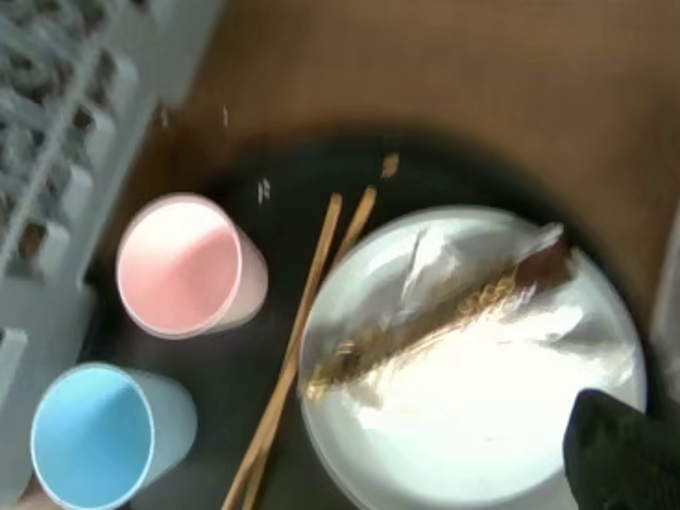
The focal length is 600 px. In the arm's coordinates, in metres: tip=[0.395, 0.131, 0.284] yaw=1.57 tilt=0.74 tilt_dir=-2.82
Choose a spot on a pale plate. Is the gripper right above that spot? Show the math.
Pale plate: at (449, 483)
Spot straight below the gripper: (410, 376)
Gap right in the image: about 0.020 m
Gap up in the image: about -0.059 m
Image right, in the arm's axes = (cos(yaw), sin(yaw)) = (cos(1.57), sin(1.57)) = (0.001, 1.000)
Image up, in the arm's axes = (-sin(yaw), cos(yaw)) = (-1.000, 0.001)
Move = gap right * image right + gap up * image up = 0.020 * (0.001, 1.000) + (-0.059) * (-1.000, 0.001) = (0.059, 0.020) m
New position = tip + move = (0.395, 0.131) + (0.059, 0.020) = (0.454, 0.151) m
Length of the move = sqrt(0.059^2 + 0.020^2) = 0.062 m
Lined up (within 0.02 m)? 0.062 >= 0.02, so no
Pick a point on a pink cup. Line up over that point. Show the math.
Pink cup: at (191, 261)
Spot straight below the gripper: (410, 376)
Gap right in the image: about -0.125 m
Gap up in the image: about 0.067 m
Image right, in the arm's axes = (cos(yaw), sin(yaw)) = (cos(1.57), sin(1.57)) = (0.001, 1.000)
Image up, in the arm's axes = (-sin(yaw), cos(yaw)) = (-1.000, 0.001)
Move = gap right * image right + gap up * image up = -0.125 * (0.001, 1.000) + 0.067 * (-1.000, 0.001) = (-0.067, -0.125) m
New position = tip + move = (0.395, 0.131) + (-0.067, -0.125) = (0.328, 0.006) m
Length of the move = sqrt((-0.067)^2 + (-0.125)^2) = 0.142 m
Lined up to begin with (within 0.02 m)? 0.142 >= 0.02, so no
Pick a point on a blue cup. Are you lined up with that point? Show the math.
Blue cup: at (117, 412)
Spot straight below the gripper: (410, 376)
Gap right in the image: about -0.181 m
Gap up in the image: about -0.025 m
Image right, in the arm's axes = (cos(yaw), sin(yaw)) = (cos(1.57), sin(1.57)) = (0.001, 1.000)
Image up, in the arm's axes = (-sin(yaw), cos(yaw)) = (-1.000, 0.001)
Move = gap right * image right + gap up * image up = -0.181 * (0.001, 1.000) + (-0.025) * (-1.000, 0.001) = (0.025, -0.181) m
New position = tip + move = (0.395, 0.131) + (0.025, -0.181) = (0.420, -0.050) m
Length of the move = sqrt(0.025^2 + (-0.181)^2) = 0.183 m
Lined up (within 0.02 m)? 0.183 >= 0.02, so no
